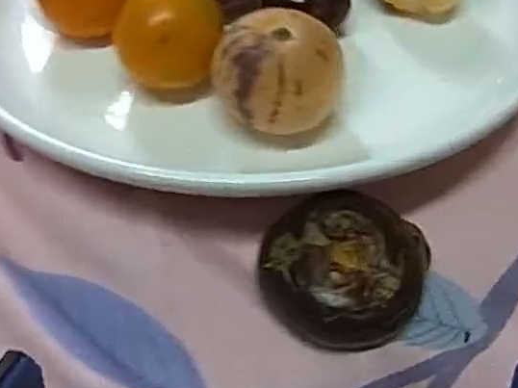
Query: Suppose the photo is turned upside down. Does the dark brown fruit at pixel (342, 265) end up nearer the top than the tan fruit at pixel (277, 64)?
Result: Yes.
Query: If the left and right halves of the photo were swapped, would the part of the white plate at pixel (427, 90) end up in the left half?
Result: Yes.
